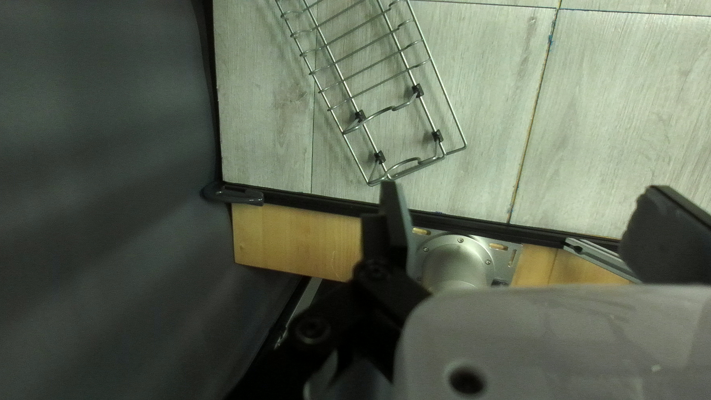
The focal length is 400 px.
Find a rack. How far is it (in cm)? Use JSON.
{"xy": [364, 50], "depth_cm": 55.7}
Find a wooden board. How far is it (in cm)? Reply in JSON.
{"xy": [620, 138], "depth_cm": 53.0}
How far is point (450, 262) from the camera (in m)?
0.533
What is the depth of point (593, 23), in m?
0.491
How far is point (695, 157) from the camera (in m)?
0.519
